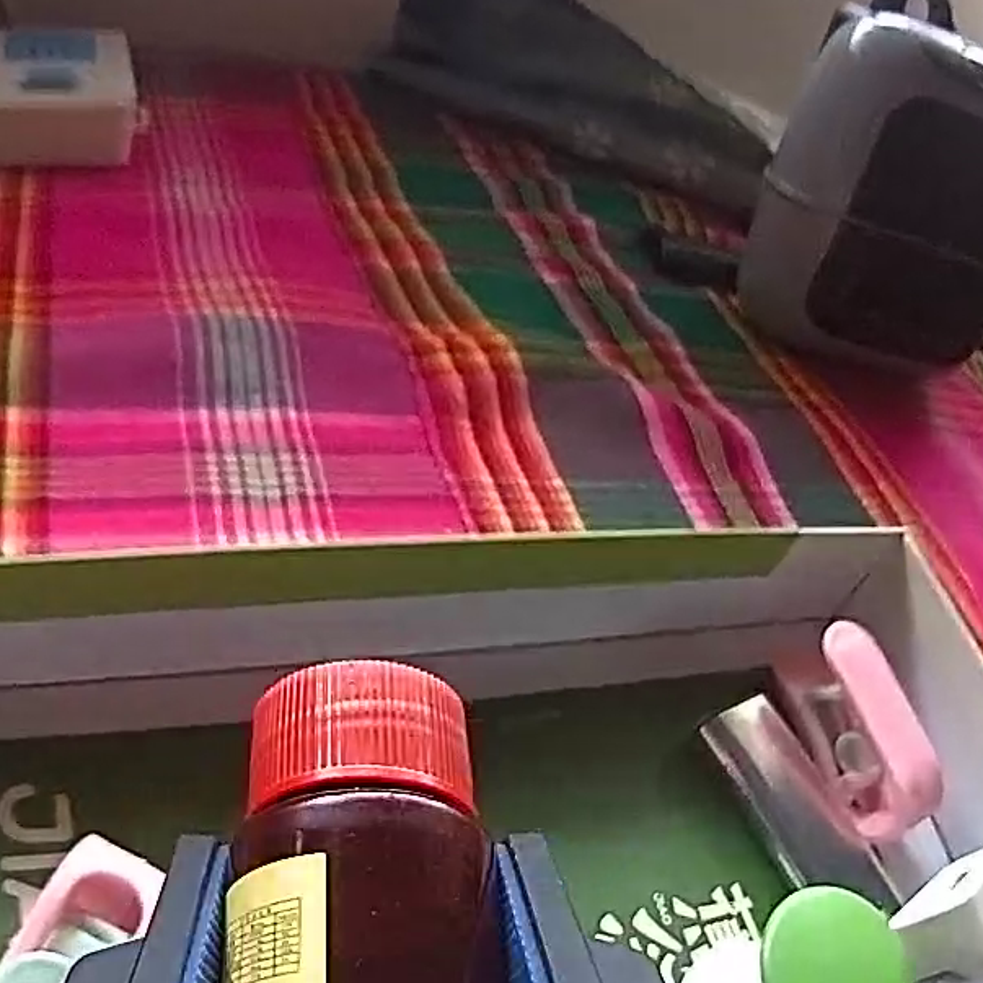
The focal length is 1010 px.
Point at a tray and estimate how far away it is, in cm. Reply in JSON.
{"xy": [96, 788], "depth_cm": 17.1}
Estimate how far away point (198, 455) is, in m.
0.232
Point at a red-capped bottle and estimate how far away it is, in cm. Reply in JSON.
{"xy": [365, 918], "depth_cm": 9.8}
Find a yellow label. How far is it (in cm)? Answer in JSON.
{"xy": [279, 975], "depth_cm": 9.5}
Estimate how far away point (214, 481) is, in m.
0.228
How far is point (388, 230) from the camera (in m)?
0.325
